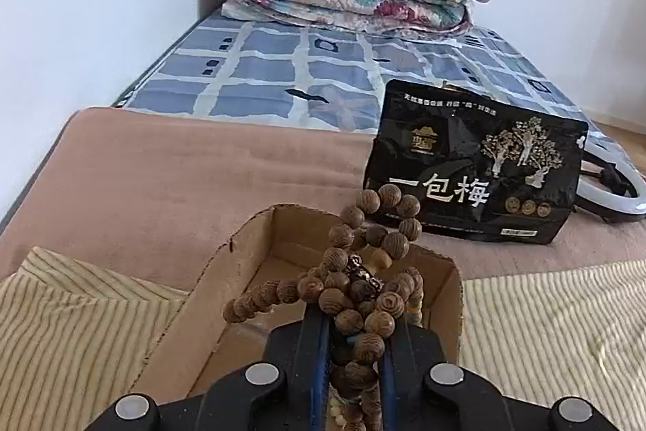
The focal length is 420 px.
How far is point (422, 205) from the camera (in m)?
0.446
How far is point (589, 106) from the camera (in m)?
1.821
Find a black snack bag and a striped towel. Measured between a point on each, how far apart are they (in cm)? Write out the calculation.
Black snack bag: at (491, 170), depth: about 43.1 cm
Striped towel: at (63, 339), depth: about 25.3 cm
Offset across the image: about 39.5 cm
Depth offset = 43.1 - 25.3 = 17.8 cm
Distance = sqrt(offset across the image^2 + depth offset^2) = sqrt(39.5^2 + 17.8^2) = 43.3 cm
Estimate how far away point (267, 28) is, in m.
1.020
